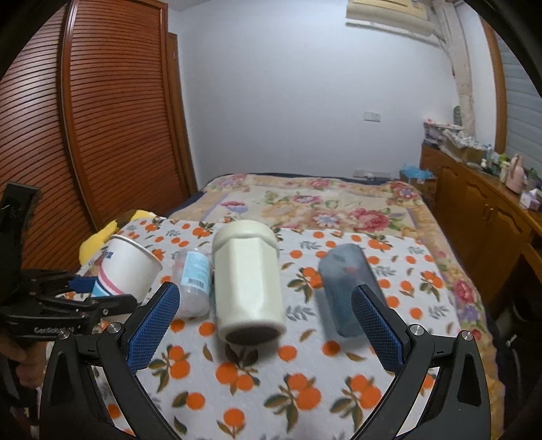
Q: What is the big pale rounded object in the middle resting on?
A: It is resting on the white cloth with orange flowers and dark leaves.
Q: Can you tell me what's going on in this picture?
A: A robot gripper with dark fingers faces several rounded, two-tone objects on a flowery cloth, in a room with a brown slatted shutter on the left and a wooden cabinet with a cluttered top on the right.
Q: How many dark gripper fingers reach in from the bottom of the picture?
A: Two
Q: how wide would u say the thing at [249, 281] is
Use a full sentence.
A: The real-world width of the thing at [249, 281] is close to 7.0 centimeters.
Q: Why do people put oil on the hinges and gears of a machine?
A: Oil reduces friction, so the parts move smoothly and wear out more slowly.
